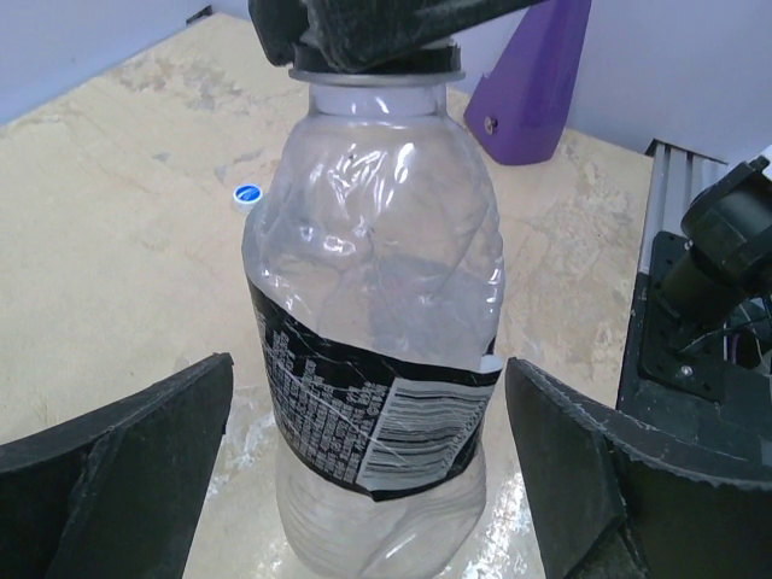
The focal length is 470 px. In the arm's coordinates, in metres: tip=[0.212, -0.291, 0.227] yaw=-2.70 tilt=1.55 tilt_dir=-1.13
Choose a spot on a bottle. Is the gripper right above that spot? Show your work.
Bottle: pixel (374, 262)
Going straight down, the gripper lands at: (367, 370)
Gap right in the picture ≈ -0.001 m
Gap up in the picture ≈ 0.008 m
Picture right, in the arm's axes = (cos(yaw), sin(yaw)) = (cos(-2.70), sin(-2.70)) = (-0.904, -0.427)
Picture up, in the arm's axes = (-sin(yaw), cos(yaw)) = (0.427, -0.904)
Move = gap right * picture right + gap up * picture up = -0.001 * (-0.904, -0.427) + 0.008 * (0.427, -0.904) = (0.004, -0.007) m
New position = tip + move = (0.212, -0.291) + (0.004, -0.007) = (0.216, -0.298) m
Length of the move = sqrt(0.004^2 + (-0.007)^2) = 0.008 m
Lined up (within 0.02 m)? 0.008 < 0.02, so yes
